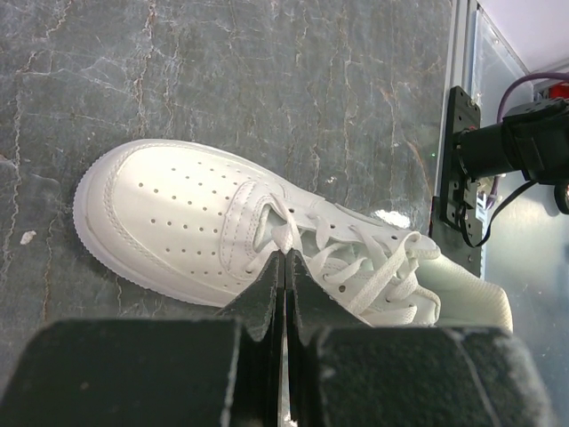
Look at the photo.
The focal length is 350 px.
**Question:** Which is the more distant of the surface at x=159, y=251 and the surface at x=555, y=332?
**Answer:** the surface at x=555, y=332

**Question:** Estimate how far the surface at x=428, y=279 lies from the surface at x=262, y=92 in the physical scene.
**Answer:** Best guess: 20.0 cm.

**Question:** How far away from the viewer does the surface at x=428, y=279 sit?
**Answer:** Looks like 27.3 cm.

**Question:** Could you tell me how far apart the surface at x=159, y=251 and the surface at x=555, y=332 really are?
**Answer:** I'd say 69.2 cm.

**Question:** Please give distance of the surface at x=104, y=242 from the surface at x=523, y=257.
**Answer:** Just about 60.2 cm.

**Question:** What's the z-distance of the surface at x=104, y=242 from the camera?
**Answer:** The depth is 16.9 cm.

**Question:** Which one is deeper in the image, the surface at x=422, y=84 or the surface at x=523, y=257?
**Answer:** That's the surface at x=523, y=257.

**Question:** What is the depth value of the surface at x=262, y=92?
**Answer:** Depth: 28.5 cm.

